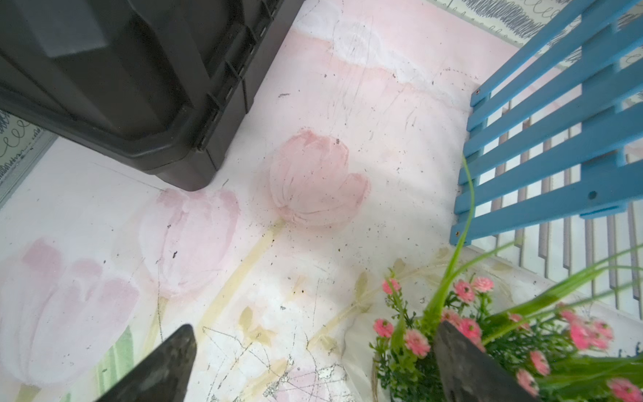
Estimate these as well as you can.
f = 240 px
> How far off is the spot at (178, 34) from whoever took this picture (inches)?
4.4 inches
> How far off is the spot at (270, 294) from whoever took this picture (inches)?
9.1 inches
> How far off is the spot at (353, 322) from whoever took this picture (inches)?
9.4 inches
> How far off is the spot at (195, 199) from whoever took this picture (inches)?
9.5 inches
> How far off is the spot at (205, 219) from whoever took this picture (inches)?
9.4 inches
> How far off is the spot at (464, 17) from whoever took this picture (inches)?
16.2 inches
